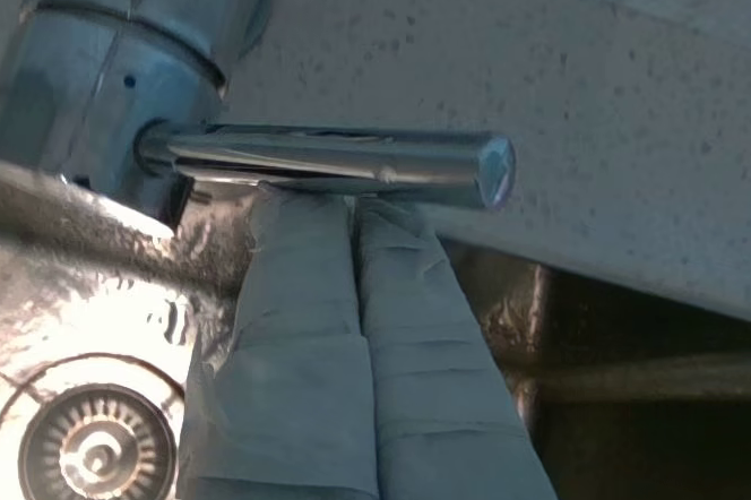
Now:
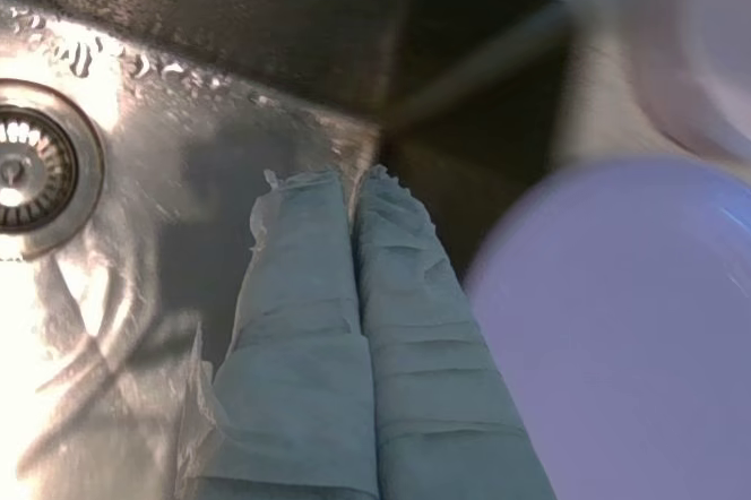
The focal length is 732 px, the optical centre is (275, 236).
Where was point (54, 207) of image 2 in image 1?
[150, 499]
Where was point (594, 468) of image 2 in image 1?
out of view
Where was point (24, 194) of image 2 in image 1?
[114, 482]
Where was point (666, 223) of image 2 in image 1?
out of view
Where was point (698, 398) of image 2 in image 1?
out of view
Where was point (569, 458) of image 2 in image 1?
out of view
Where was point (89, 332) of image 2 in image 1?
out of view
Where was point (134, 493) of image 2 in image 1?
out of view
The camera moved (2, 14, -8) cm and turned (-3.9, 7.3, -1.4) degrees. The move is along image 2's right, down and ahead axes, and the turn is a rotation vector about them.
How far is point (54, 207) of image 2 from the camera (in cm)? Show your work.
Match in image 1: (150, 499)
Lens distortion: small
With the camera's turn undone = (150, 499) rotated by (3.9, -7.3, 1.4) degrees = (49, 447)
Disparity in y = 447 - 207 = 240 px
Pixels from centre = 447 - 236 = 211 px
Depth = (focal length × move down - pixels from centre × move ahead) / disparity = (732 × 14 - 211 × (-8)) / 240 = (10248 - (-1688)) / 240 = 11936 / 240 = 49.7 cm
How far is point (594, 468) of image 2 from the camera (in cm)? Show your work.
Match in image 1: out of view, so can't triangulate
Depth ≈ 30.5 cm
